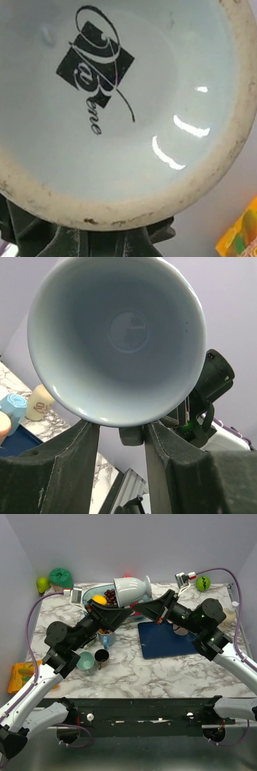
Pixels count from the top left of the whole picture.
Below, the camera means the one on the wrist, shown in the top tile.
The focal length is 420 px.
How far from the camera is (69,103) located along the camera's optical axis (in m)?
0.12

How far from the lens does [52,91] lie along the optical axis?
0.374ft

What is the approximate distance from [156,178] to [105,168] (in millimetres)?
14

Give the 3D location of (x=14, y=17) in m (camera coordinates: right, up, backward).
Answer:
(-0.028, 0.027, -0.106)

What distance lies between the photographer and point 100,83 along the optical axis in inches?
4.63

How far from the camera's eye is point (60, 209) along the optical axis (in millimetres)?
103

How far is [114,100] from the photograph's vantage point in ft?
0.39

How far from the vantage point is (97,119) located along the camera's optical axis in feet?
0.38

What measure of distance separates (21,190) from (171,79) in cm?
5.0

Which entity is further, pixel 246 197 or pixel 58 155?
pixel 246 197

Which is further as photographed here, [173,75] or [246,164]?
[246,164]

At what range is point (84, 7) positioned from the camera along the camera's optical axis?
0.373ft

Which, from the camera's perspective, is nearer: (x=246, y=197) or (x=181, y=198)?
(x=181, y=198)

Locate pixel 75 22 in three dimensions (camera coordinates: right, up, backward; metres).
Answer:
(-0.014, 0.028, -0.114)

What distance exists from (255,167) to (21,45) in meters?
0.71

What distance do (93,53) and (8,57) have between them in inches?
0.90

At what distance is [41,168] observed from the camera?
10.7 cm

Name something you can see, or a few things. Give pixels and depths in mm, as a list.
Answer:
- black logo (100, 62): 118 mm
